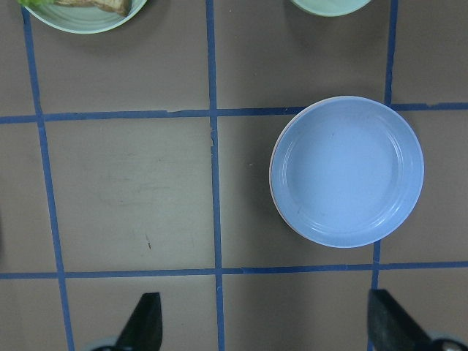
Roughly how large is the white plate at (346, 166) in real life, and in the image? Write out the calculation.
Real size ~ 20.9 cm
Edges: (270, 172), (423, 172)
Apparent size = 423 - 270 = 153 px
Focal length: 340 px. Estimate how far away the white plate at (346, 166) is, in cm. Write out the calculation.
Distance = focal length * real size / apparent size = 340 * 20.9 / 153 = 46.4 cm
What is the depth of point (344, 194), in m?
0.493
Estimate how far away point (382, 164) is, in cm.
48.2
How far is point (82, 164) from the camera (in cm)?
48.7
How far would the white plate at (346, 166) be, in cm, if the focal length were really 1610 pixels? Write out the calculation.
Distance = focal length * real size / apparent size = 1610 * 20.9 / 153 = 219.9 cm
